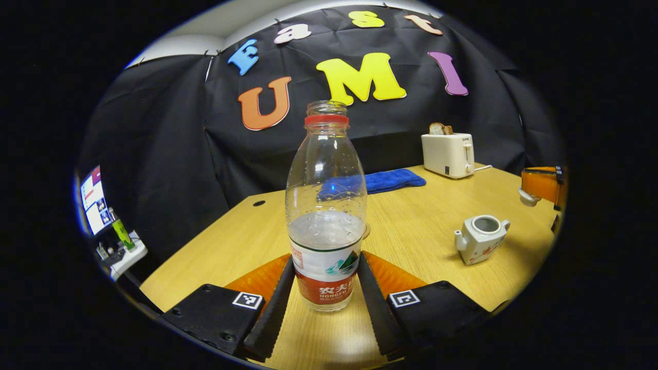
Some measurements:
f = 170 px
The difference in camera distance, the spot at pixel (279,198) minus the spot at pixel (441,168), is 14.4cm.
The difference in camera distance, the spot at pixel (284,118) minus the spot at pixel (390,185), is 15.3cm.
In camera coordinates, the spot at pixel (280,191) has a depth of 66.9cm.
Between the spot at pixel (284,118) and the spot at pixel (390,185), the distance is 50.9cm.
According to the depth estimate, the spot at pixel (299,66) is 52.8cm from the camera.
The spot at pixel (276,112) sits 60.9cm from the camera.
